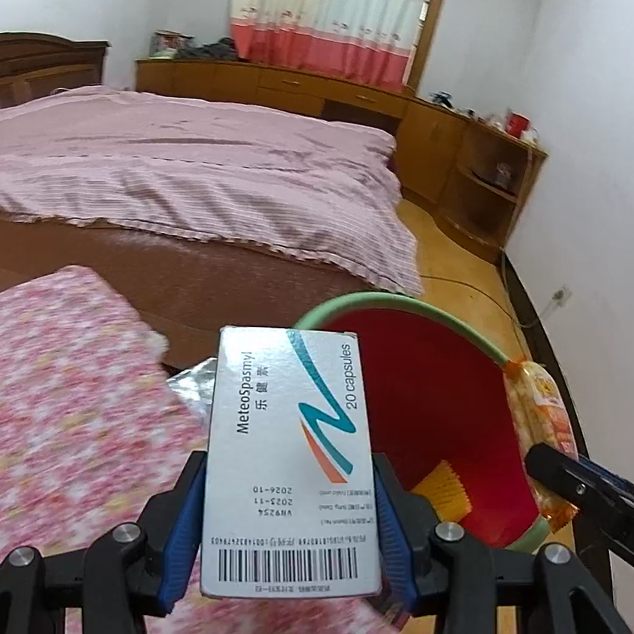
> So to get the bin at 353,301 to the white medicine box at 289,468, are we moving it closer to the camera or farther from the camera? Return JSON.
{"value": "closer"}
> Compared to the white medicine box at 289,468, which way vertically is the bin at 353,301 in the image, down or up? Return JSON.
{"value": "up"}
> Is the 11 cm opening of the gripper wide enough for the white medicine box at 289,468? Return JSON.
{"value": true}
